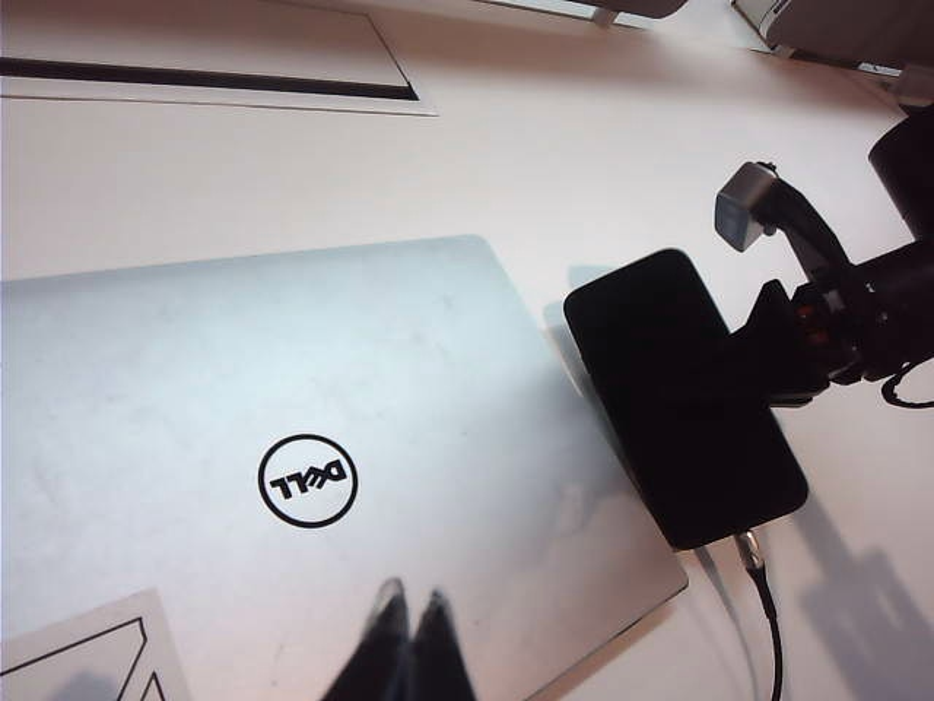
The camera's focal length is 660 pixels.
From the jaws, how far left or right is the black phone at (679, 395)? Right by 12 centimetres
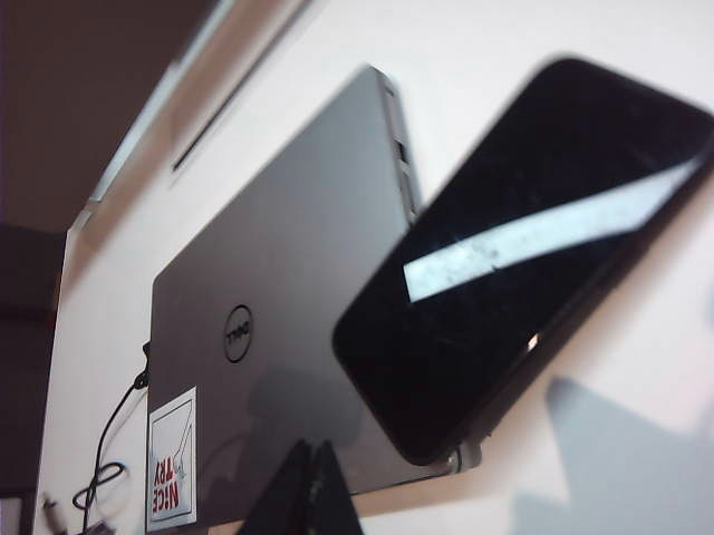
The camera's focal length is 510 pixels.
From the jaws, how far left or right is the phone? Right by 6 centimetres
